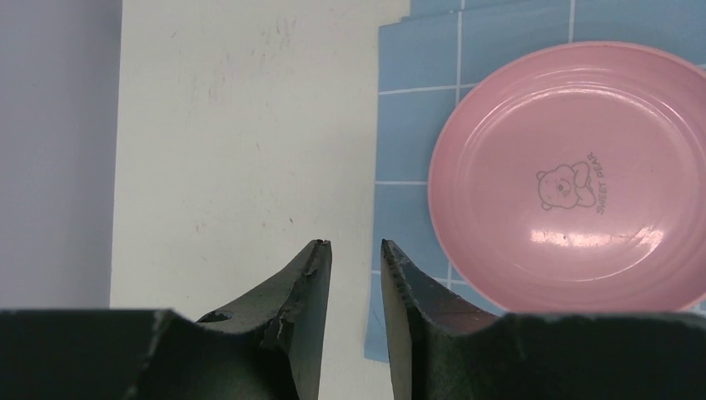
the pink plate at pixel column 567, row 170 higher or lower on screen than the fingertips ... Higher.
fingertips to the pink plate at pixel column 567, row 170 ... 196 mm.
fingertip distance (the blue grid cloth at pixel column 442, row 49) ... 234 mm.
